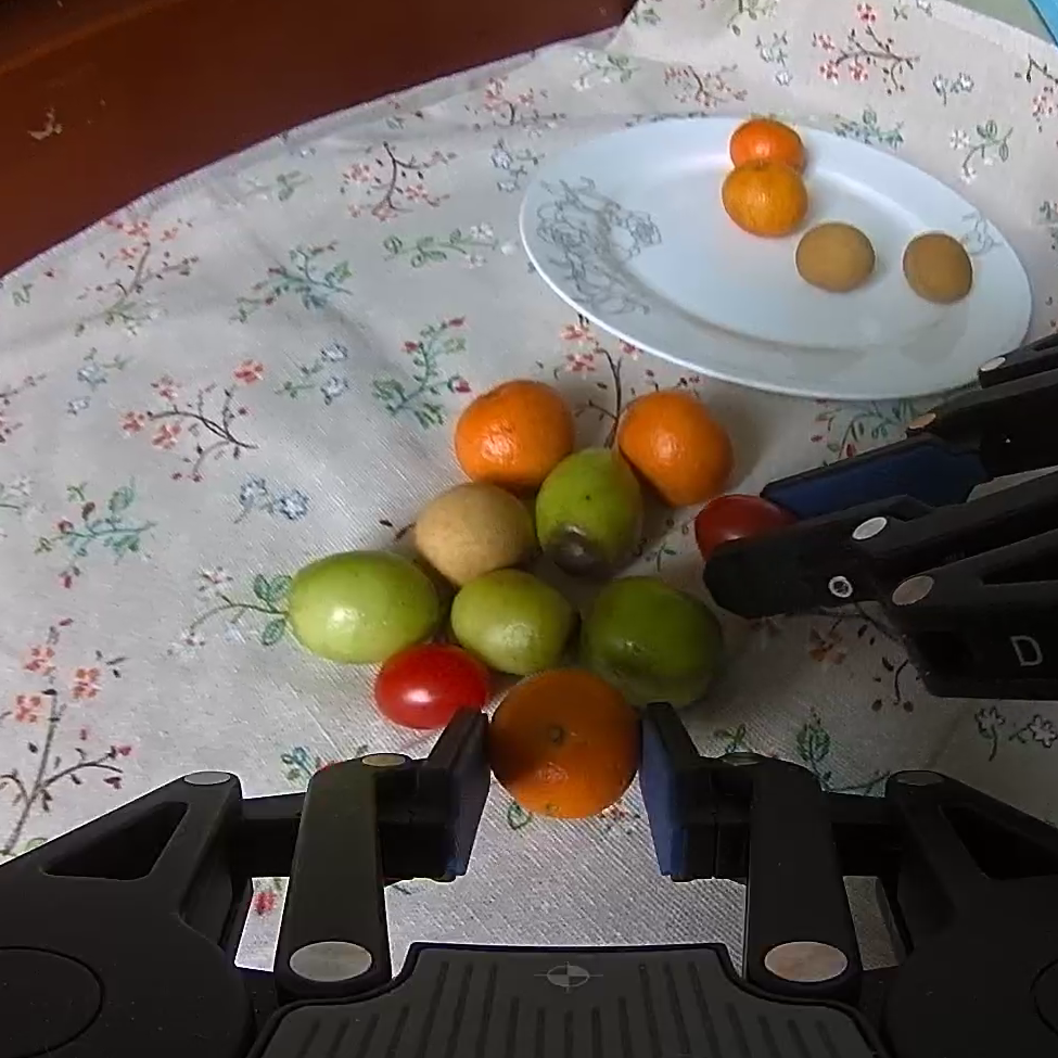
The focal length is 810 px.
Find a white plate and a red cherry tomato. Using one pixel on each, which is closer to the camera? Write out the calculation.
White plate: pixel (625, 229), depth ≈ 30.7 cm
Red cherry tomato: pixel (426, 684), depth ≈ 17.6 cm
Compare the depths: 17.6 < 30.7
Answer: red cherry tomato
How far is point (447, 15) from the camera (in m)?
0.360
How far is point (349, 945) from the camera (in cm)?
6.2
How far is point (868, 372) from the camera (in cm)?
24.6
